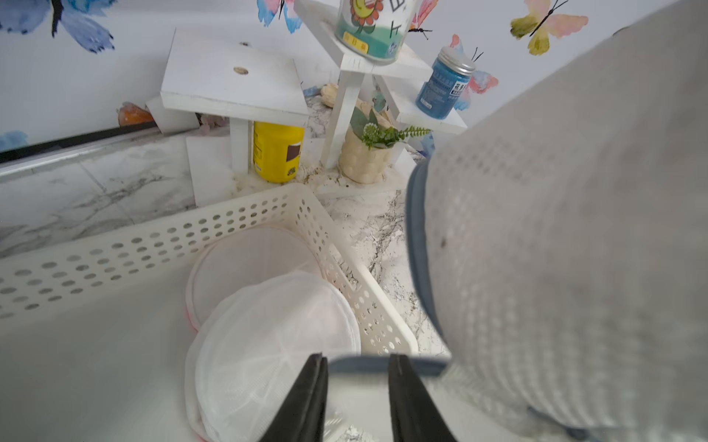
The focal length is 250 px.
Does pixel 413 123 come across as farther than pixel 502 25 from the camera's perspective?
No

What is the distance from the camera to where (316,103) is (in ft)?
2.106

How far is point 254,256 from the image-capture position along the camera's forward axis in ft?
1.082

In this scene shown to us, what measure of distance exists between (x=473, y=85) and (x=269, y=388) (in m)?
0.692

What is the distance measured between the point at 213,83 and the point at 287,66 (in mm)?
126

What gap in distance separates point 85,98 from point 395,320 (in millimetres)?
517

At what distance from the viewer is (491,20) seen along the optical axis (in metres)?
0.530

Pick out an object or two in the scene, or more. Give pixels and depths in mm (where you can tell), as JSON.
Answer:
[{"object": "white perforated basket", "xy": [229, 226], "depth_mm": 305}, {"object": "yellow tub", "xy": [278, 151], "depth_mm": 365}, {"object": "mesh", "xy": [555, 267]}]

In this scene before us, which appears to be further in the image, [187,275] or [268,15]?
[268,15]

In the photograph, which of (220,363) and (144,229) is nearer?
(220,363)

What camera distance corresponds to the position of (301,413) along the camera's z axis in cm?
6.5

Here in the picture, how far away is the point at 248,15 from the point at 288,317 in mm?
511

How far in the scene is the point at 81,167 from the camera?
1.110ft

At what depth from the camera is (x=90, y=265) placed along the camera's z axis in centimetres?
22.8

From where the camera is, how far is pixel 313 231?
350 millimetres

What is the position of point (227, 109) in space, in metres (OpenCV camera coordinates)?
(-0.140, -0.116, 0.266)

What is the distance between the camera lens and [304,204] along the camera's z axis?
0.347 m

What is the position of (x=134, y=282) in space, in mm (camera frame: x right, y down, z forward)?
(-244, 58, 271)
